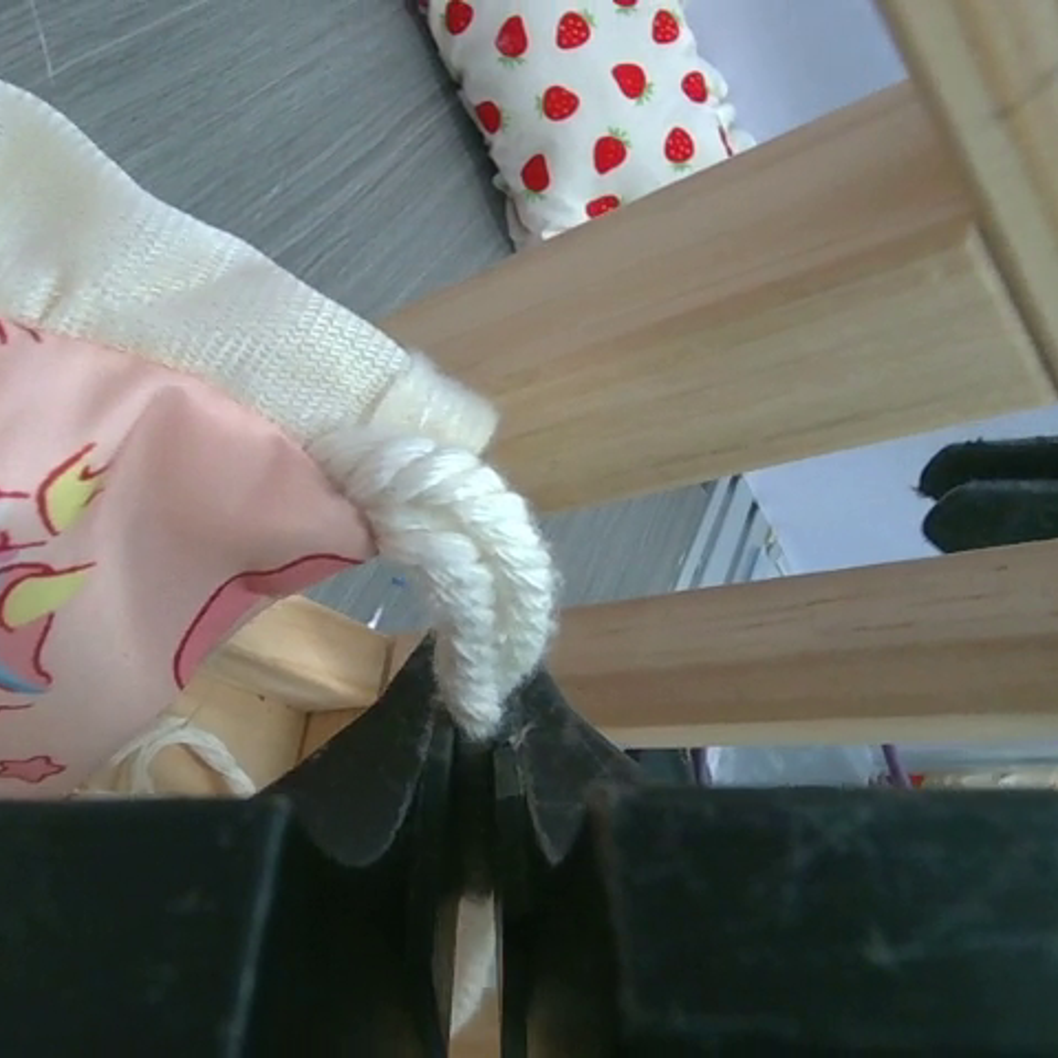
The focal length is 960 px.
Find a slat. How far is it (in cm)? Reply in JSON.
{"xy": [772, 320], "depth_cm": 7.4}
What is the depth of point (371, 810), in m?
0.078
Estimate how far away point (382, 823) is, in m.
0.074
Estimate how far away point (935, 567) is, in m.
0.143
